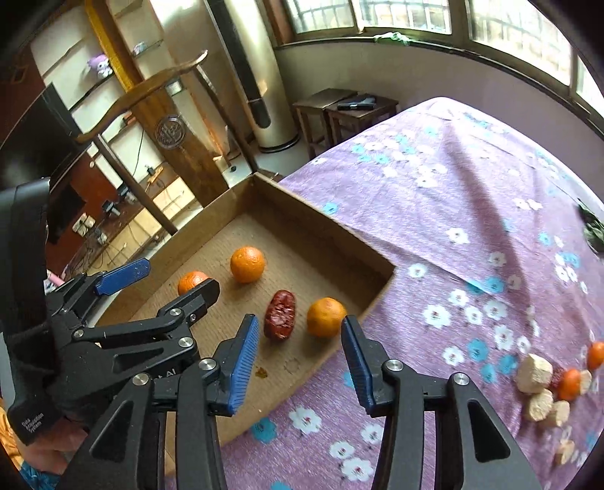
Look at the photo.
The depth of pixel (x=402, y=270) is 21.2 centimetres.
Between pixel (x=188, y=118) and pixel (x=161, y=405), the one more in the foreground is pixel (x=161, y=405).
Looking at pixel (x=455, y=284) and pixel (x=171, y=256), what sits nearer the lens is pixel (x=455, y=284).
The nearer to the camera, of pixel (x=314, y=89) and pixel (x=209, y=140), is pixel (x=314, y=89).
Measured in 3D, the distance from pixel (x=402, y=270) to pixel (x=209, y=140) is 194.1 centimetres.
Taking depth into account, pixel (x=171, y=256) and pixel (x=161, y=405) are 22.6 centimetres apart.
